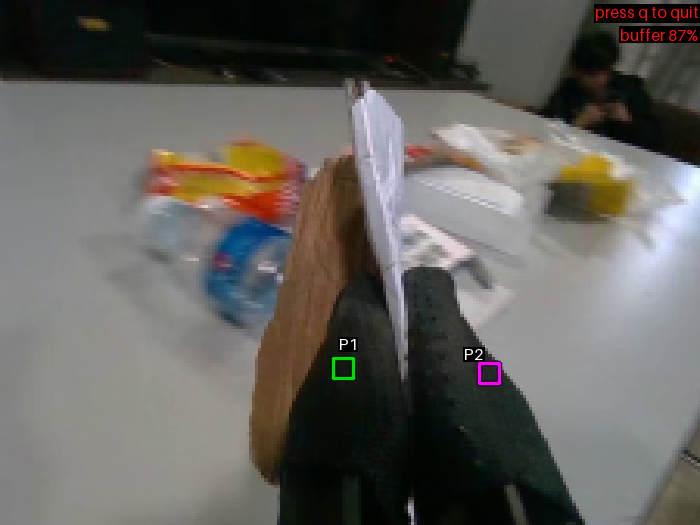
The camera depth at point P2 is 64 millimetres.
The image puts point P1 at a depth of 63 millimetres.
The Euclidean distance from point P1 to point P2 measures 21 millimetres.
